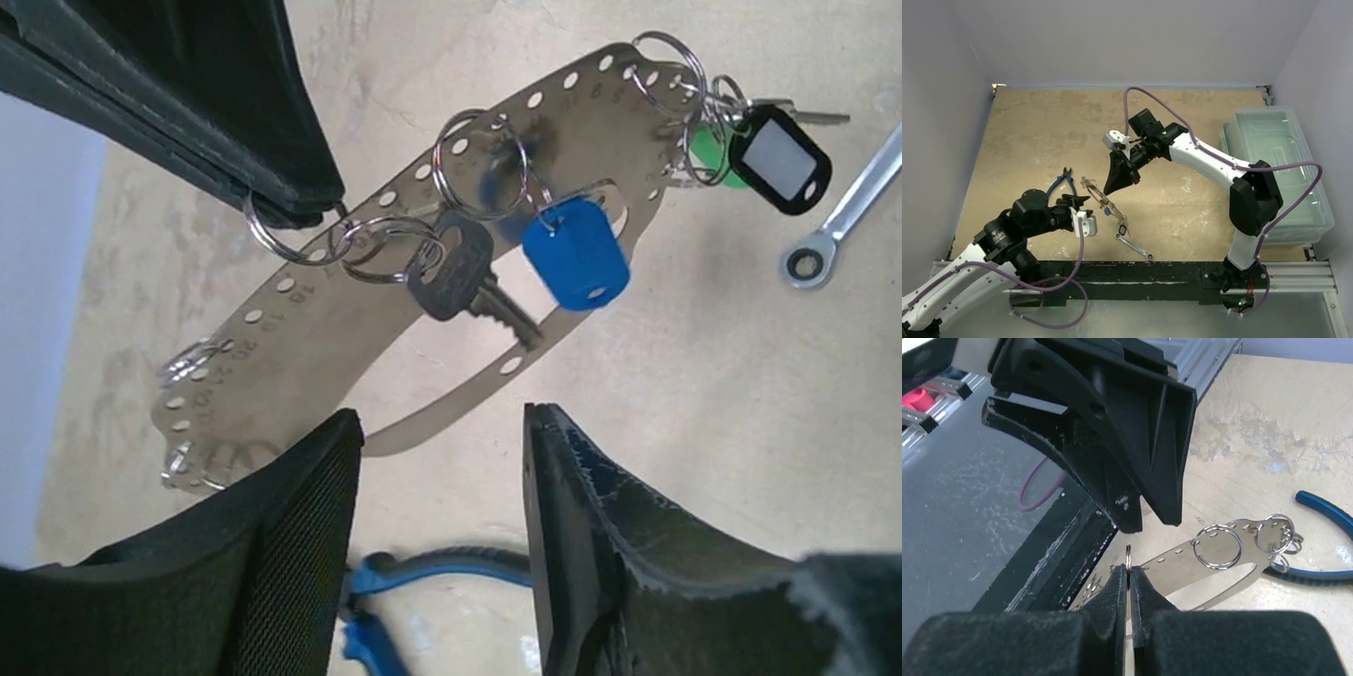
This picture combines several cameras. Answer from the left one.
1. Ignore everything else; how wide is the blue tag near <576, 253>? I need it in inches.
0.8 inches.
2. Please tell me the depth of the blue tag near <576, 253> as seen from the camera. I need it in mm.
162 millimeters.
